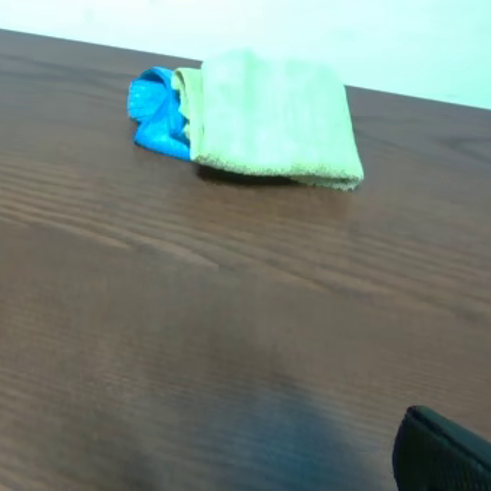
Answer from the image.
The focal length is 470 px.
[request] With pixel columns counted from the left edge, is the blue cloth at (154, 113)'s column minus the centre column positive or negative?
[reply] Negative.
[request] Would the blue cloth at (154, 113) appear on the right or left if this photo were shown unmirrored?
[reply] Left.
